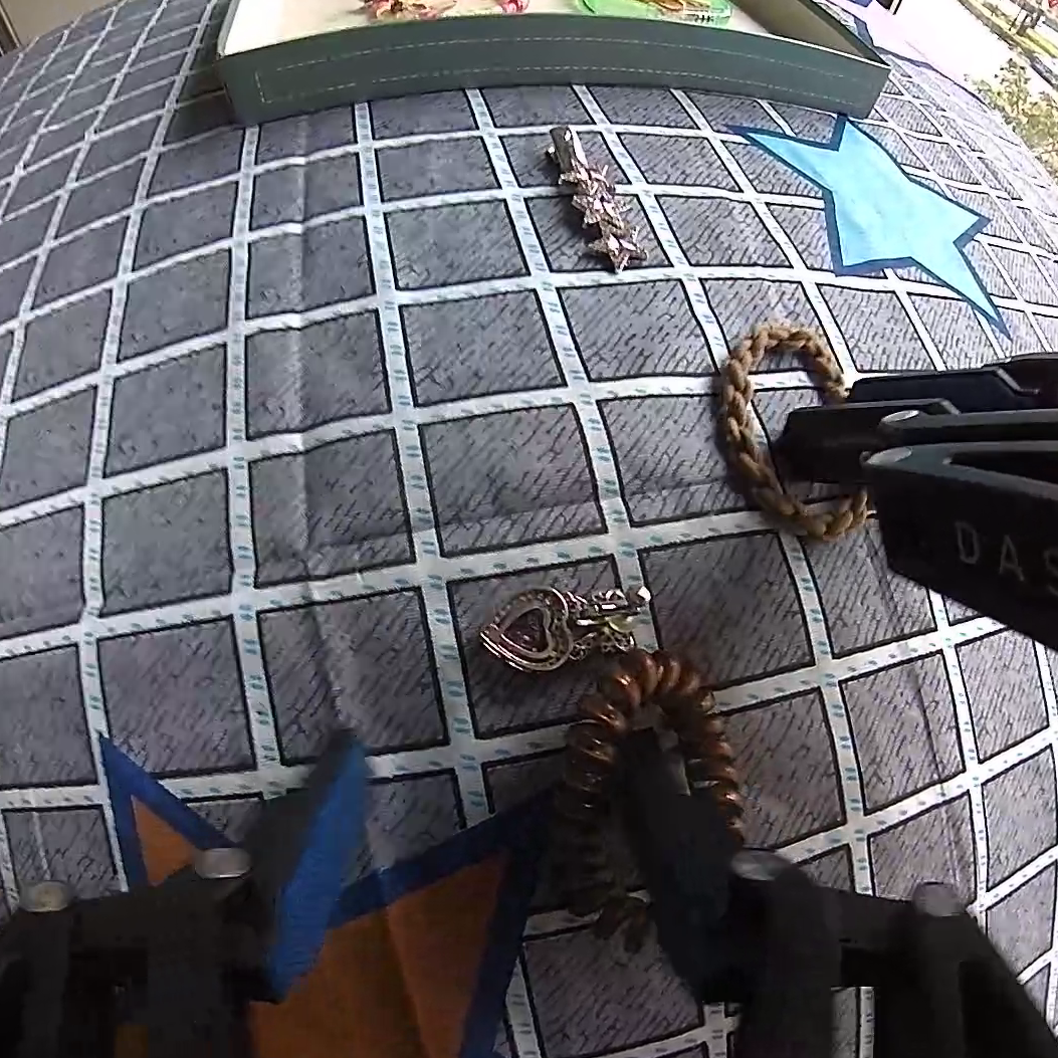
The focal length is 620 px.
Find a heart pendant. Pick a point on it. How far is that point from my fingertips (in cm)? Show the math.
Where the fingertips would meet: at (490, 748), depth: about 13.1 cm
Heart pendant: at (536, 634), depth: about 12.9 cm
Forward = object depth - fingertip depth = 12.9 - 13.1 = -0.2 cm
Right of the fingertips: about 0.9 cm
Down from the fingertips: about -2.5 cm
Distance = sqrt(forward^2 + right^2 + down^2) = sqrt((-0.2)^2 + 0.9^2 + (-2.5)^2) = 2.7 cm
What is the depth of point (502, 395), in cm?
14.6
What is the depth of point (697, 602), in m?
0.13
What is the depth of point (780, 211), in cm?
17.0
